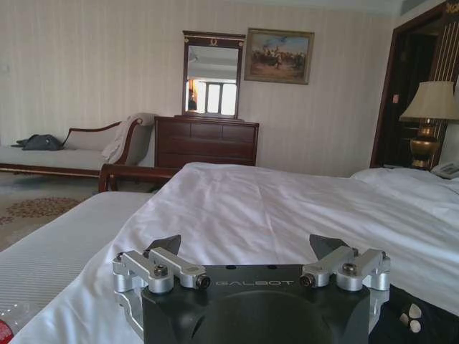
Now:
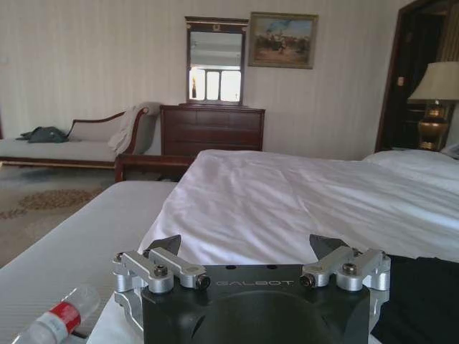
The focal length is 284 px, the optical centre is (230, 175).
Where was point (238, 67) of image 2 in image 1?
[235, 81]
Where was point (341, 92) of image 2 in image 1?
[336, 108]
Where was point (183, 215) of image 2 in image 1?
[141, 230]
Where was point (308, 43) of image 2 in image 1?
[303, 59]
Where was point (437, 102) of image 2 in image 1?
[428, 121]
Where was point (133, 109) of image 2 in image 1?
[127, 119]
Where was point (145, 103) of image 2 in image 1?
[139, 114]
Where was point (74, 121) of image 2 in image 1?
[71, 130]
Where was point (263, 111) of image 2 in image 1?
[257, 125]
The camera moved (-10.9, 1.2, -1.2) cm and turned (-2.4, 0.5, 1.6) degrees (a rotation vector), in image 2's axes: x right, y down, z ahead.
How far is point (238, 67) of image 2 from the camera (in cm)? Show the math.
Same point in image 1: (235, 81)
Lens distortion: small
Corrected for the turn = (235, 81) rotated by (2.4, -0.5, -1.6) degrees = (230, 68)
Disparity in x = 230 - 238 = -8 px, too small to triangulate
Depth ≈ 341.1 cm
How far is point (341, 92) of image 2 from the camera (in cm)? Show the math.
Same point in image 1: (336, 108)
Lens distortion: small
Corrected for the turn = (336, 108) rotated by (2.4, -0.5, -1.6) degrees = (332, 93)
Disparity in x = 332 - 341 = -9 px, too small to triangulate
Depth ≈ 353.8 cm
